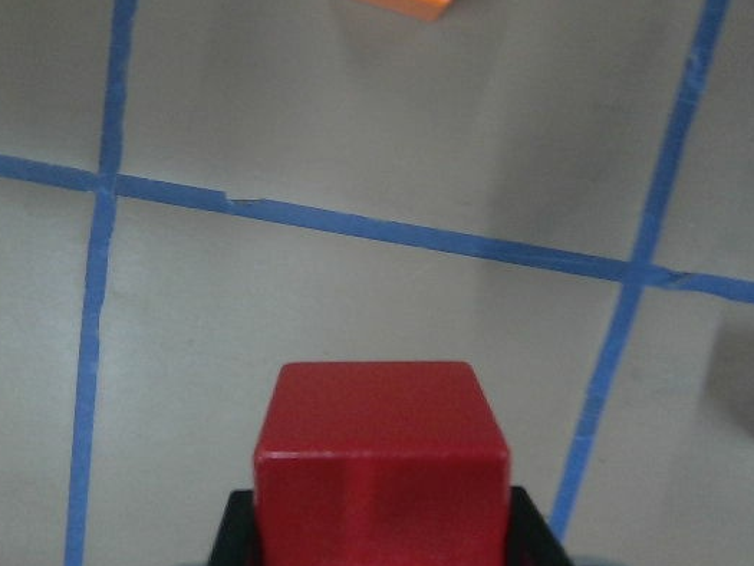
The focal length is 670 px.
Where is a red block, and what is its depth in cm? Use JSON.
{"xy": [382, 457], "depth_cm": 12.6}
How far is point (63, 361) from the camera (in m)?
0.326
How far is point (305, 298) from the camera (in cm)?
31.2
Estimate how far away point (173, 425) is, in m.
0.332
